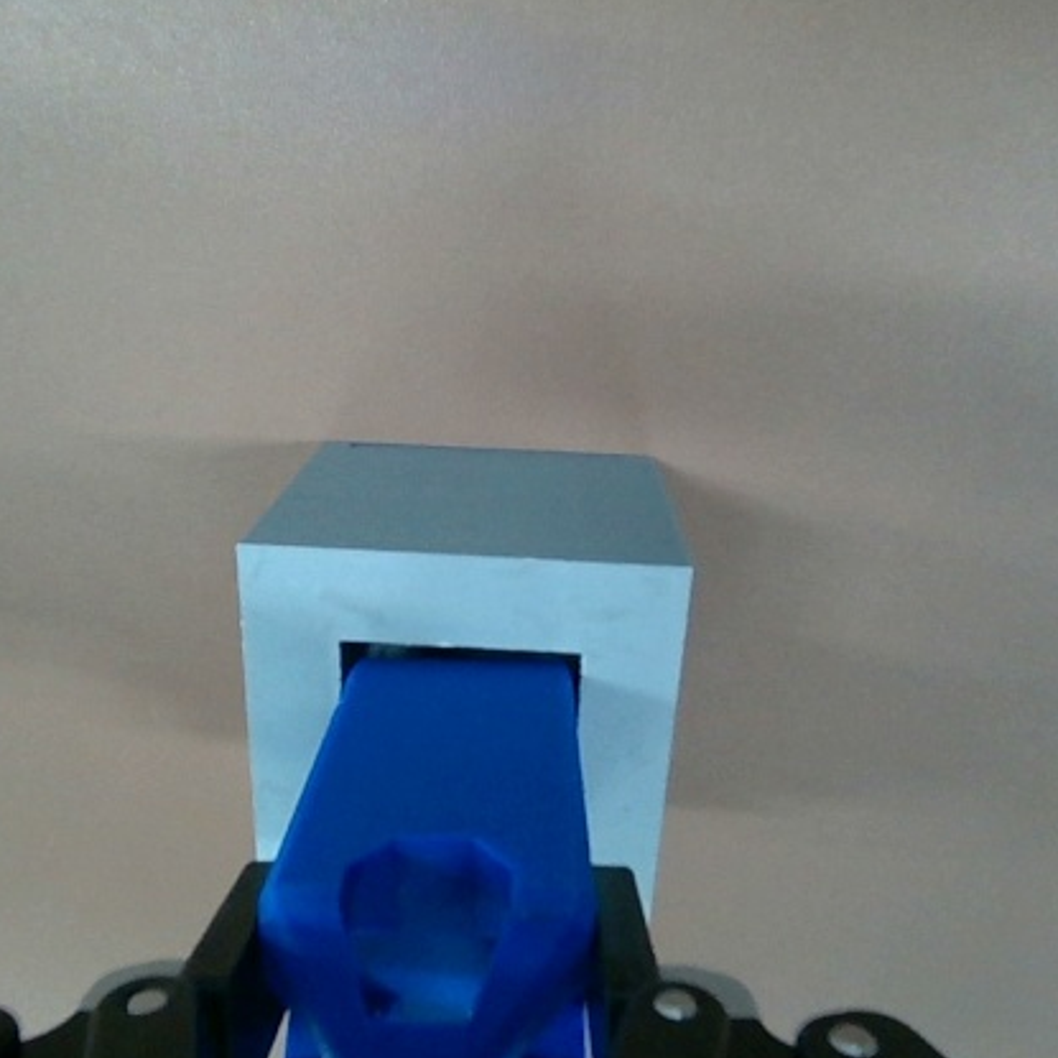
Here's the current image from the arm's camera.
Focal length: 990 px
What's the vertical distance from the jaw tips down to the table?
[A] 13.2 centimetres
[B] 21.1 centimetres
A
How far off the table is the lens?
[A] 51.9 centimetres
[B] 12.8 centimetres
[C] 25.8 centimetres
C
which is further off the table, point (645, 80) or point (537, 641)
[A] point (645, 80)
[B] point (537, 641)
B
